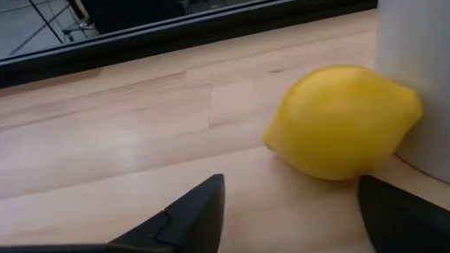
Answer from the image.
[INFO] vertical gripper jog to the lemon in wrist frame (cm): up: 3.2
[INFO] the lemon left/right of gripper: right
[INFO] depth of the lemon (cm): 8.7
